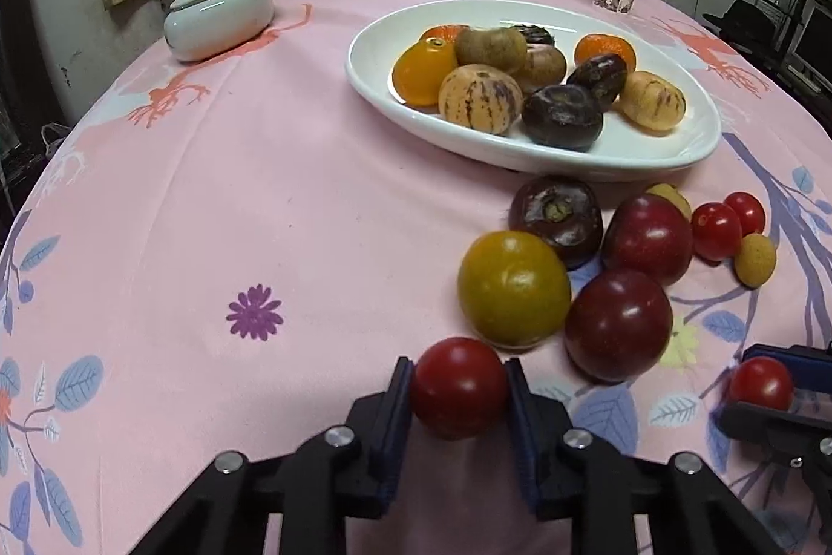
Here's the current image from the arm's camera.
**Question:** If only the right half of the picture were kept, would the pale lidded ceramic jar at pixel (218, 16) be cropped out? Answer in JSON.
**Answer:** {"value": "yes"}

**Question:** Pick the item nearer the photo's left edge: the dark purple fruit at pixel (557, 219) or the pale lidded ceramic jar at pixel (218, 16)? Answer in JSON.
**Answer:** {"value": "the pale lidded ceramic jar"}

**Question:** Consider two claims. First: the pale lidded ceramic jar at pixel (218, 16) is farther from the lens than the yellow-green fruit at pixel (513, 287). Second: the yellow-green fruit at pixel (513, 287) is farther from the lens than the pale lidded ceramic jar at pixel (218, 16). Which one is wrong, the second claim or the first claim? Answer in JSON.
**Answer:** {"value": "the second claim"}

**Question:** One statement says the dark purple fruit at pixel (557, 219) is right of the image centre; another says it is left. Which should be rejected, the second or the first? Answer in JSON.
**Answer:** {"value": "the second"}

